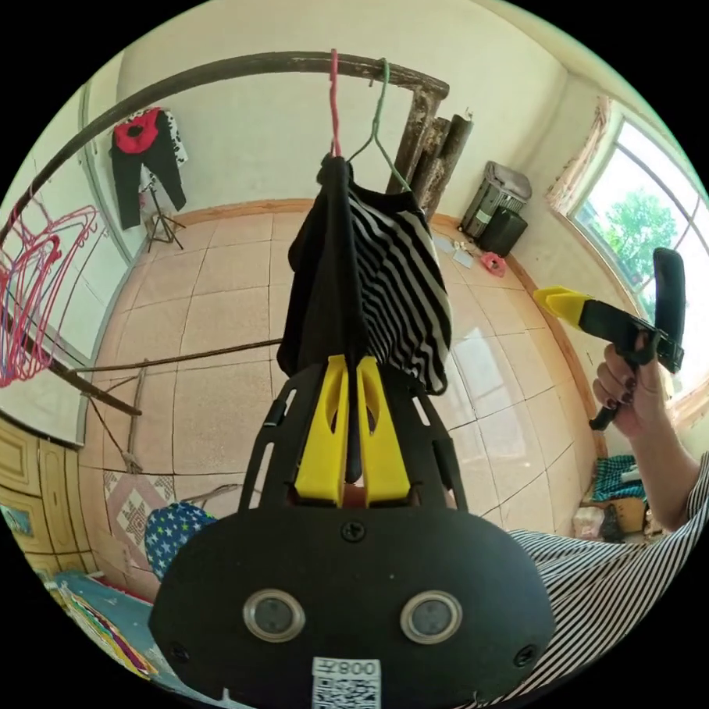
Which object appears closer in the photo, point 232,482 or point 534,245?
point 232,482

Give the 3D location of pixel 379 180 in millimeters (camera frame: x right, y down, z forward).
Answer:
(324, -2306, 2383)

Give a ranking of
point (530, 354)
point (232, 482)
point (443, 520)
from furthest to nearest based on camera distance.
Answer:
point (530, 354) → point (232, 482) → point (443, 520)

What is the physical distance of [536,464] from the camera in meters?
1.424

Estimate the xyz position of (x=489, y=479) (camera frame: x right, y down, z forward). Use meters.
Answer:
(1.035, 0.937, 1.307)

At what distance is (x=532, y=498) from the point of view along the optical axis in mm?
1262

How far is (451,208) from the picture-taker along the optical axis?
9.970ft

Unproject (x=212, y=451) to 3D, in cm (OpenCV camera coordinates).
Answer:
(-87.1, 58.4, 109.4)

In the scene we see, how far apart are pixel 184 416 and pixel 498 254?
15.245 feet

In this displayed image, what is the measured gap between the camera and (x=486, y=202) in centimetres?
267.0

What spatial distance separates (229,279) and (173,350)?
818 millimetres

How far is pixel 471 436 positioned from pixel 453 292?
63.51 inches

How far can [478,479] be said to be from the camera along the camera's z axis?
51.19 inches

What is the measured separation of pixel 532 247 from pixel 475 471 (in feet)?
11.895

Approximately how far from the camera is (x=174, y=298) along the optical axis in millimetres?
1552

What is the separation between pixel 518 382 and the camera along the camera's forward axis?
1.846m

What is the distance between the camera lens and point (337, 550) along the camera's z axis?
40 mm

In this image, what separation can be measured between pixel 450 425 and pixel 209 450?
65.06 inches

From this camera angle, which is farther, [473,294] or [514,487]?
[473,294]

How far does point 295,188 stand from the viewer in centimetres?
220.7

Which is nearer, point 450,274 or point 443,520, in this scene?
point 443,520

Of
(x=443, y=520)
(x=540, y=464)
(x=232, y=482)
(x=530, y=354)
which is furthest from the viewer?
(x=530, y=354)

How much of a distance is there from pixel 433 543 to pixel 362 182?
10.679 ft
